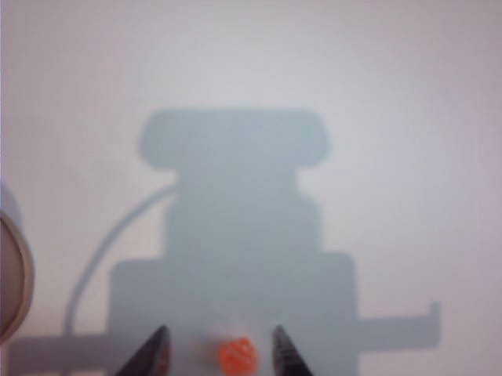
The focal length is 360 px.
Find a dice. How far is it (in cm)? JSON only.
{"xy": [236, 356], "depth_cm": 15.1}
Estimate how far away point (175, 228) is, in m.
0.159
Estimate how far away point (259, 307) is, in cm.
16.0
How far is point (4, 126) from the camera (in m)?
0.155
